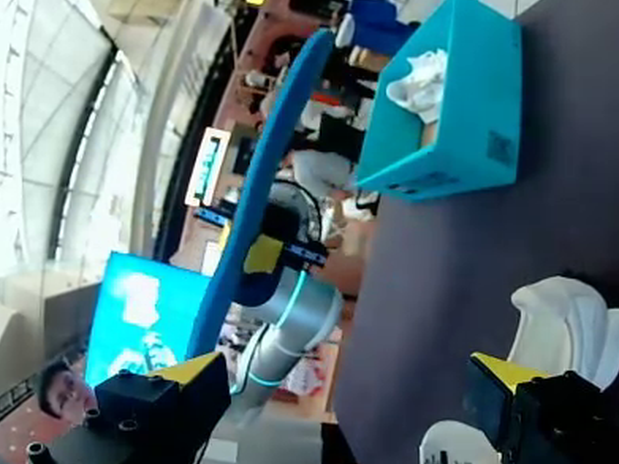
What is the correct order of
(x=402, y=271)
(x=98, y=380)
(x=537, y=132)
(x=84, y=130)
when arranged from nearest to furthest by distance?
(x=537, y=132), (x=402, y=271), (x=98, y=380), (x=84, y=130)

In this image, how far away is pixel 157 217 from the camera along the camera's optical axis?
655.2 cm

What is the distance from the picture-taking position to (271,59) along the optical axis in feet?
20.790

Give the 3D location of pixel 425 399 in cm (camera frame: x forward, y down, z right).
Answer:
(49.1, 28.7, 19.0)

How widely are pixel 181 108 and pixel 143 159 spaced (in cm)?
137.5

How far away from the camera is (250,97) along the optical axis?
6691 mm

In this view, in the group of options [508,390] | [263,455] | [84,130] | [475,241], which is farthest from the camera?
[84,130]

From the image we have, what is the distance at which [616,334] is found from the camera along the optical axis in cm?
18.3

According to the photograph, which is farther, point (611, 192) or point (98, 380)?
point (98, 380)

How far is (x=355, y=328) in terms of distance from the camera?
0.935 meters

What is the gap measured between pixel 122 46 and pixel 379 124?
614.9 centimetres

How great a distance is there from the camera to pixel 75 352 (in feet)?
15.287

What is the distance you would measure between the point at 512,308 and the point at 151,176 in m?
6.610

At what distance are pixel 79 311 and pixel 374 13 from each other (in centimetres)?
637.8

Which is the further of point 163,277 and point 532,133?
point 163,277

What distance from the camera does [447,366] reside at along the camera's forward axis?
0.462m

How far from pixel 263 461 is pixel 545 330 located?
2.801 feet

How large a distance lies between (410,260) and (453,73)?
41.5cm

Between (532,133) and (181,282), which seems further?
(181,282)

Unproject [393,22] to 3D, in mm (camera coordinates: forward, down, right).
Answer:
(2969, -2236, 827)

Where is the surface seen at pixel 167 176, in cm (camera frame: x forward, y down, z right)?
(653.3, -115.9, -302.3)

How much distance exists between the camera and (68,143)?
4344mm

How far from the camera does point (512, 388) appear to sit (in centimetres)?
6.9
